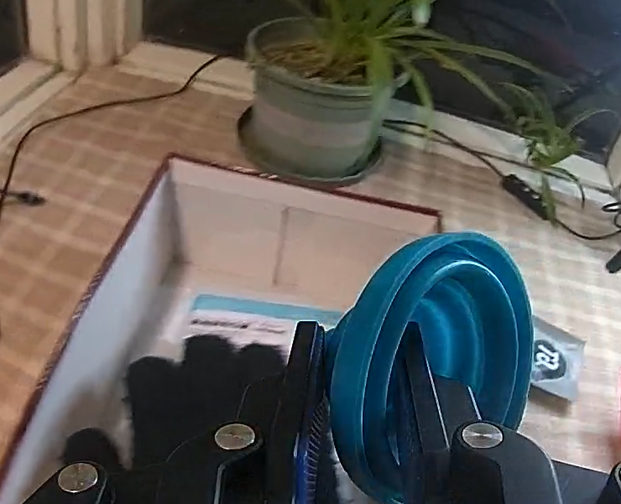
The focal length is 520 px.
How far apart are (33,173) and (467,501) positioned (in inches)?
18.99

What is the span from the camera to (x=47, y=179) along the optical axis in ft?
1.441

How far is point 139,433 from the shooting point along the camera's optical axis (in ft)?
0.694

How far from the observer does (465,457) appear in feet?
0.239

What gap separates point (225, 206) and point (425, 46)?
0.240m

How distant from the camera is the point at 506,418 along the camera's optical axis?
124mm

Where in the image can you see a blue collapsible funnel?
(435, 335)

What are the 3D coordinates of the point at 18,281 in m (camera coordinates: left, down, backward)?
(0.226, 0.027, -0.355)

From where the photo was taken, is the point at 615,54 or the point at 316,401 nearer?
the point at 316,401

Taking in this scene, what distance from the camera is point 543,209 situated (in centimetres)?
51.7

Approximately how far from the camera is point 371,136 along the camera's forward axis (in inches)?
18.80

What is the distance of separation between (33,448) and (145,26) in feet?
1.846

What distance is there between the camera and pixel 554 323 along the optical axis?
0.412 m

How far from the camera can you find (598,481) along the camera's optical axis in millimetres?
68

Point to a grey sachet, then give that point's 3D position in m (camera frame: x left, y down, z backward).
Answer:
[553,364], at (-0.190, 0.093, -0.371)

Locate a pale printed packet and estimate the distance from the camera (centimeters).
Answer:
(242, 322), 32.1 centimeters

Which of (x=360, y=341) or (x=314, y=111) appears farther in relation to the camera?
(x=314, y=111)

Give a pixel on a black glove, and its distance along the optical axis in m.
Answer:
(200, 385), 0.246 m

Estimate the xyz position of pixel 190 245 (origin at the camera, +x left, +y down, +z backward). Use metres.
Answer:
(0.090, -0.004, -0.384)

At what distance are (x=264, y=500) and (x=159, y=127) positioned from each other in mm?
505

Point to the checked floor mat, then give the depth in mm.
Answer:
[49,167], 450 mm

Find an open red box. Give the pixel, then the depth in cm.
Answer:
(91,318), 25.3 cm

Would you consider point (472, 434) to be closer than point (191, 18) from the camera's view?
Yes
